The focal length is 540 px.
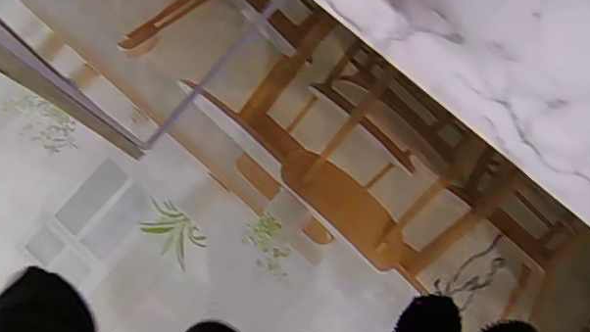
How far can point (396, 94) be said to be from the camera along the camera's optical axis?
655mm

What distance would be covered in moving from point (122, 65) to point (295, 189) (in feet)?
0.847

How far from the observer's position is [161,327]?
1.917 feet

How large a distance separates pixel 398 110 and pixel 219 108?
0.688 feet

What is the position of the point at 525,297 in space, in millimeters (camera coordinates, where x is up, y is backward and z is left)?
(-155, -635, -268)

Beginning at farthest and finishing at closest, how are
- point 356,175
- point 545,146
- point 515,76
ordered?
point 356,175 → point 545,146 → point 515,76

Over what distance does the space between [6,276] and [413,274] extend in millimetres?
474

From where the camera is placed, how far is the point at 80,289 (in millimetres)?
584

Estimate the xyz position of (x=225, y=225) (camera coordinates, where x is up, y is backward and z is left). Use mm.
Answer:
(-70, -615, 81)

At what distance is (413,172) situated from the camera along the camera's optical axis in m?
0.646

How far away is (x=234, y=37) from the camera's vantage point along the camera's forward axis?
26.26 inches

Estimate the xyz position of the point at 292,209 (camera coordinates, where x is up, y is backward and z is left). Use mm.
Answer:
(-52, -630, 4)

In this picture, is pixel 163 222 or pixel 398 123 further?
pixel 398 123

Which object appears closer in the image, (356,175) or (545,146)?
(545,146)

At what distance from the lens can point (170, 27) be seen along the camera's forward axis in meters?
0.668

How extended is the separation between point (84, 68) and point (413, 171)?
0.412m

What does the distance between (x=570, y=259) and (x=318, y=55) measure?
1.260 feet

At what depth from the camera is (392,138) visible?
0.648 m

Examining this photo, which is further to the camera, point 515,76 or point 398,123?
point 398,123

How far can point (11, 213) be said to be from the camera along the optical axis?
60.1 cm

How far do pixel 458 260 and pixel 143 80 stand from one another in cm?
42.9

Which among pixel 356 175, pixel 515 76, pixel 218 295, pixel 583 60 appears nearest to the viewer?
pixel 583 60

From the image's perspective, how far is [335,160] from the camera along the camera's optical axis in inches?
25.30
